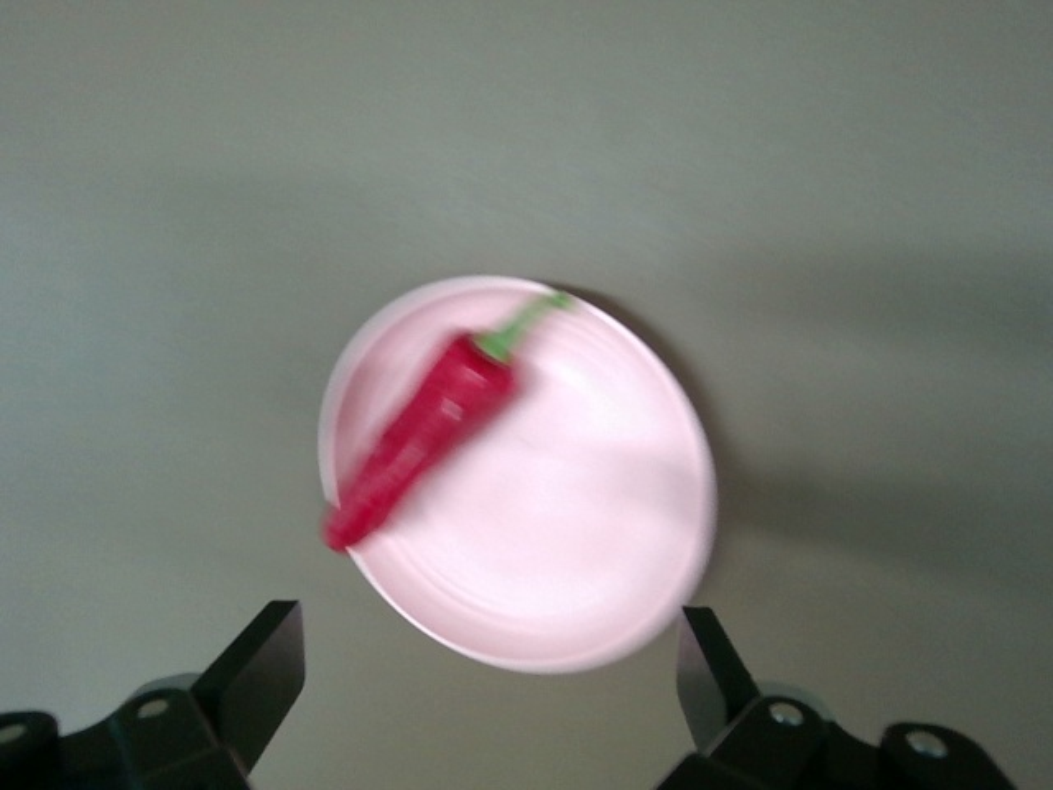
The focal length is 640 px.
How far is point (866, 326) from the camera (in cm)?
26.6
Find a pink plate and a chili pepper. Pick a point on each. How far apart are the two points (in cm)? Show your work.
Pink plate: pixel (593, 543), depth ≈ 31.9 cm
Chili pepper: pixel (420, 436), depth ≈ 29.9 cm
Difference across the image ≈ 9.9 cm
Depth difference = 31.9 − 29.9 = 2.0 cm
Total distance = √(difference across the image² + depth difference²) = √(9.9² + 2.0²) = 10.1 cm
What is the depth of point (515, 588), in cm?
33.7
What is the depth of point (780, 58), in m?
0.25
